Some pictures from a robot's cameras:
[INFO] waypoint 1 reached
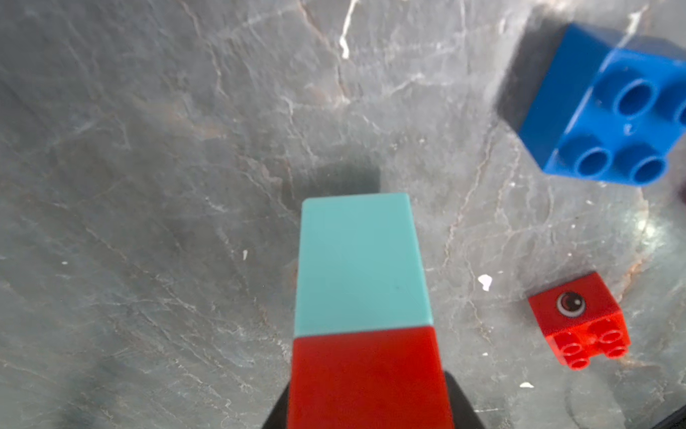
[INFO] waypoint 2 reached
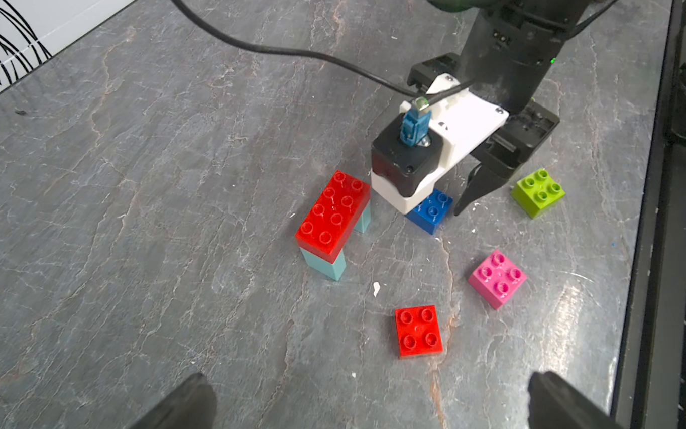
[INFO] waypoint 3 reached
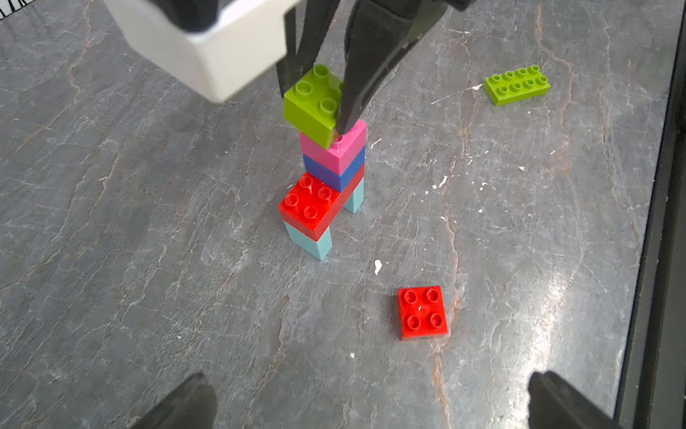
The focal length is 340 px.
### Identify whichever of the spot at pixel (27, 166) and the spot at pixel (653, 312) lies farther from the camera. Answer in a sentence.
Ranking the spot at pixel (27, 166) and the spot at pixel (653, 312) by depth, the farther comes out as the spot at pixel (27, 166).

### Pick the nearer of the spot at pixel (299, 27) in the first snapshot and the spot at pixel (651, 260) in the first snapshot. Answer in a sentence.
Depth-wise, of the spot at pixel (299, 27) in the first snapshot and the spot at pixel (651, 260) in the first snapshot, the nearer is the spot at pixel (299, 27) in the first snapshot.

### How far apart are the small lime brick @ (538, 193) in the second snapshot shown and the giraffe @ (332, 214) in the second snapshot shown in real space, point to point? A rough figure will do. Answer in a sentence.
Measured in 3D, the distance from the small lime brick @ (538, 193) in the second snapshot shown to the giraffe @ (332, 214) in the second snapshot shown is 19 centimetres.

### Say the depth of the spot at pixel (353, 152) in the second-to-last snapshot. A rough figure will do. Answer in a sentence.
The camera is separated from the spot at pixel (353, 152) in the second-to-last snapshot by 36 centimetres.

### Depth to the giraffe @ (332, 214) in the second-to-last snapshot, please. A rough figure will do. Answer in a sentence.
The estimated depth of the giraffe @ (332, 214) in the second-to-last snapshot from the camera is 26 centimetres.

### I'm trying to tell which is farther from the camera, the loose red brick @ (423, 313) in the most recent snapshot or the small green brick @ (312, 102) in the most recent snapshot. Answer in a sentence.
Of the pair the loose red brick @ (423, 313) in the most recent snapshot and the small green brick @ (312, 102) in the most recent snapshot, the one farther out is the loose red brick.

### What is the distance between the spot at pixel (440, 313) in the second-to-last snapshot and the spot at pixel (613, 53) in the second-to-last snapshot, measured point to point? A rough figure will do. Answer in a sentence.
The spot at pixel (613, 53) in the second-to-last snapshot lies at a distance from the spot at pixel (440, 313) in the second-to-last snapshot of about 40 centimetres.

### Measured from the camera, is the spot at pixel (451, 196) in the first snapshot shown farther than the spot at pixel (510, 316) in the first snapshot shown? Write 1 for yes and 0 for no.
0

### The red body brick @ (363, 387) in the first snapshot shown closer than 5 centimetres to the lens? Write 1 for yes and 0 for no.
0

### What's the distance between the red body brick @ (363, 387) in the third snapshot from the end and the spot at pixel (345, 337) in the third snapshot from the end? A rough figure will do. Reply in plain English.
Straight-line distance, the red body brick @ (363, 387) in the third snapshot from the end to the spot at pixel (345, 337) in the third snapshot from the end: 1 centimetre.

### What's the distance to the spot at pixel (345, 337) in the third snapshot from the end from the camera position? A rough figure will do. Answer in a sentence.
From the look of it, the spot at pixel (345, 337) in the third snapshot from the end is 8 centimetres from the camera.

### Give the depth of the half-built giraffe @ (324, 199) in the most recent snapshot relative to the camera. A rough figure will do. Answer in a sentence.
The half-built giraffe @ (324, 199) in the most recent snapshot lies at roughly 23 centimetres from the camera.

